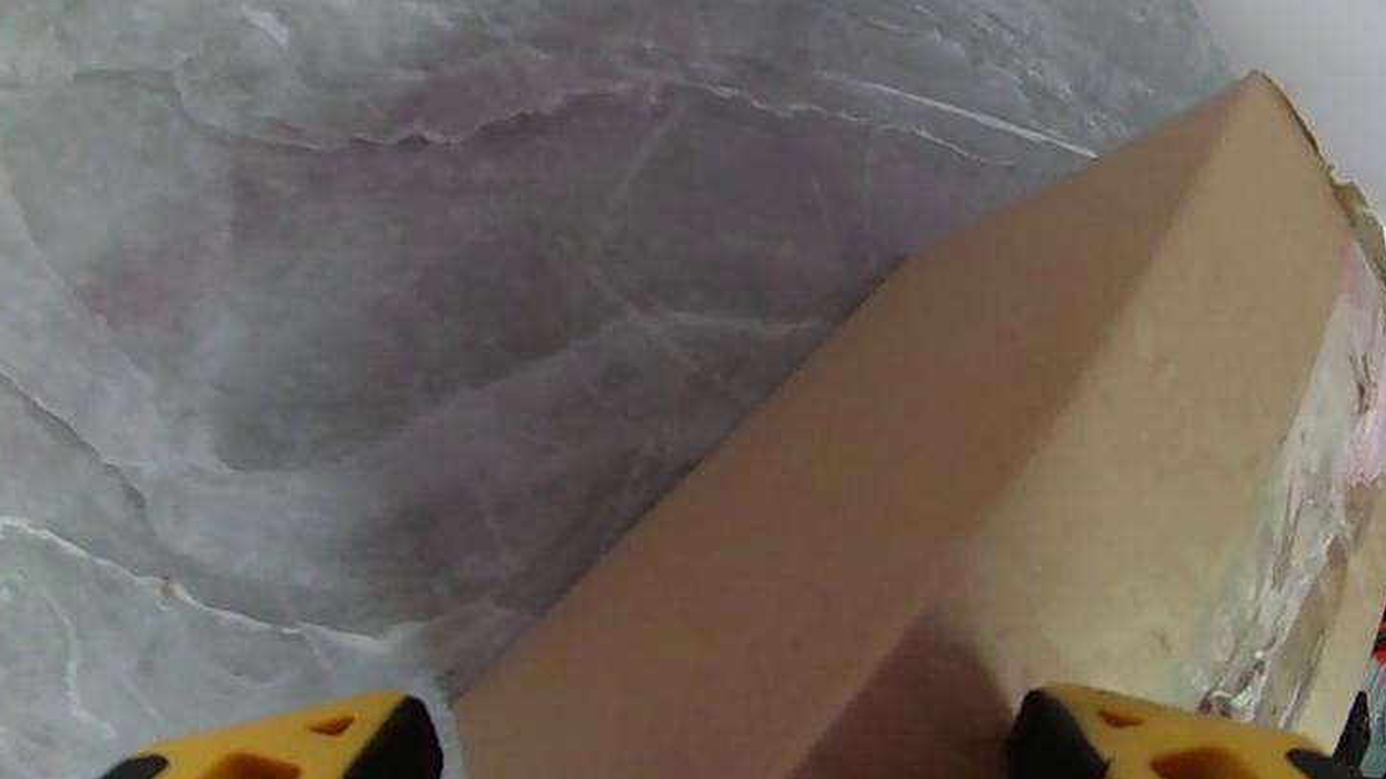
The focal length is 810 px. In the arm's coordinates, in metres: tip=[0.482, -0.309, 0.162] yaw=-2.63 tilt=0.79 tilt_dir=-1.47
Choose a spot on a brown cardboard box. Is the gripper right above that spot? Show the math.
Brown cardboard box: at (1097, 448)
Spot straight below the gripper: (653, 678)
Error right in the picture ≈ 0.053 m
Error up in the picture ≈ 0.037 m
Picture right, in the arm's axes = (cos(yaw), sin(yaw)) = (cos(-2.63), sin(-2.63)) = (-0.872, -0.490)
Picture up, in the arm's axes = (-sin(yaw), cos(yaw)) = (0.490, -0.872)
Move = error right · picture right + error up · picture up = 0.053 · (-0.872, -0.490) + 0.037 · (0.490, -0.872) = (-0.028, -0.058) m
New position = tip + move = (0.482, -0.309) + (-0.028, -0.058) = (0.454, -0.367) m
Distance to move = √((-0.028)² + (-0.058)²) = 0.064 m
Lined up (within 0.02 m)? 0.064 ≥ 0.02, so no
